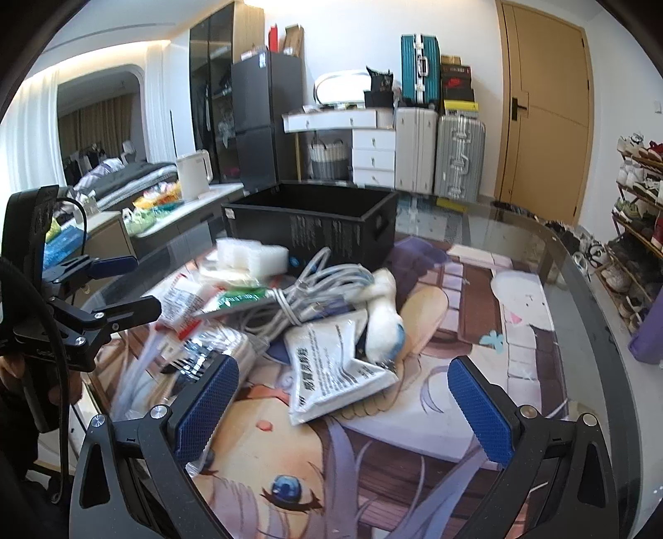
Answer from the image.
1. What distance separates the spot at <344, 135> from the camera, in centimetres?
212.2 centimetres
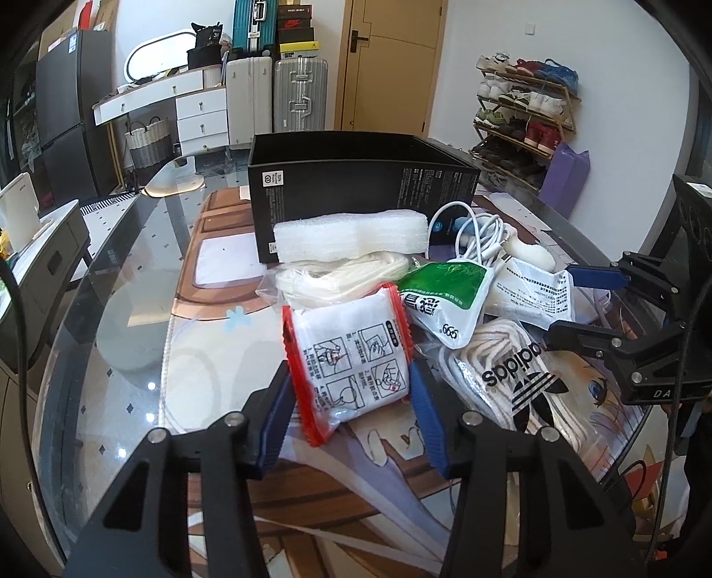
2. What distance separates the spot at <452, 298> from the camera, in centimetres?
13.5 centimetres
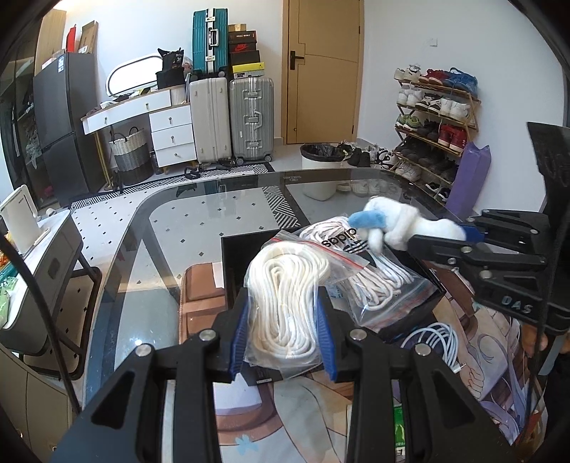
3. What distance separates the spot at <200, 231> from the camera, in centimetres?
33.4 centimetres
